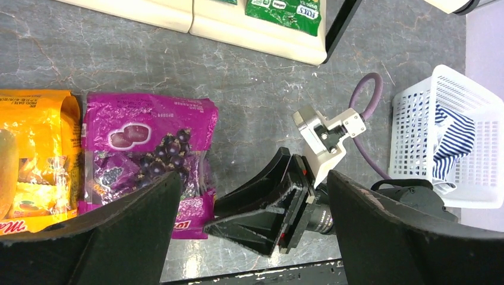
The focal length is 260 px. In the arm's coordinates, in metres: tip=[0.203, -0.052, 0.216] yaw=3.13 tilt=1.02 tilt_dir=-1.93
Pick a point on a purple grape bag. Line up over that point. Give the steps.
Purple grape bag: at (147, 130)
Where the gripper would land: (189, 166)
Error right in the picture ≈ -0.041 m
Error up in the picture ≈ 0.038 m
Picture right, in the arm's axes = (cos(yaw), sin(yaw)) = (cos(3.13), sin(3.13)) = (-1.000, 0.012)
Picture up, in the arm's axes = (-sin(yaw), cos(yaw)) = (-0.012, -1.000)
Move = error right × picture right + error up × picture up = -0.041 × (-1.000, 0.012) + 0.038 × (-0.012, -1.000) = (0.041, -0.038) m
New position = tip + move = (0.203, -0.052) + (0.041, -0.038) = (0.244, -0.090) m
Length of the move = √(0.041² + (-0.038)²) = 0.056 m
Lined up already (within 0.02 m)? 0.056 ≥ 0.02, so no
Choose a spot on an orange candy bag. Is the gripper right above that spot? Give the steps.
Orange candy bag: at (39, 112)
Where the gripper would land: (189, 166)
Error right in the picture ≈ -0.126 m
Error up in the picture ≈ 0.049 m
Picture right, in the arm's axes = (cos(yaw), sin(yaw)) = (cos(3.13), sin(3.13)) = (-1.000, 0.012)
Picture up, in the arm's axes = (-sin(yaw), cos(yaw)) = (-0.012, -1.000)
Move = error right × picture right + error up × picture up = -0.126 × (-1.000, 0.012) + 0.049 × (-0.012, -1.000) = (0.125, -0.051) m
New position = tip + move = (0.203, -0.052) + (0.125, -0.051) = (0.328, -0.103) m
Length of the move = √(0.125² + (-0.051)²) = 0.135 m
Lined up (within 0.02 m)? 0.135 ≥ 0.02, so no
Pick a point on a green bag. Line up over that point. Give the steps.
Green bag: at (295, 14)
Where the gripper would land: (189, 166)
Error right in the picture ≈ 0.167 m
Error up in the picture ≈ 0.226 m
Picture right, in the arm's axes = (cos(yaw), sin(yaw)) = (cos(3.13), sin(3.13)) = (-1.000, 0.012)
Picture up, in the arm's axes = (-sin(yaw), cos(yaw)) = (-0.012, -1.000)
Move = error right × picture right + error up × picture up = 0.167 × (-1.000, 0.012) + 0.226 × (-0.012, -1.000) = (-0.170, -0.224) m
New position = tip + move = (0.203, -0.052) + (-0.170, -0.224) = (0.033, -0.276) m
Length of the move = √((-0.170)² + (-0.224)²) = 0.281 m
Lined up already (within 0.02 m)? 0.281 ≥ 0.02, so no
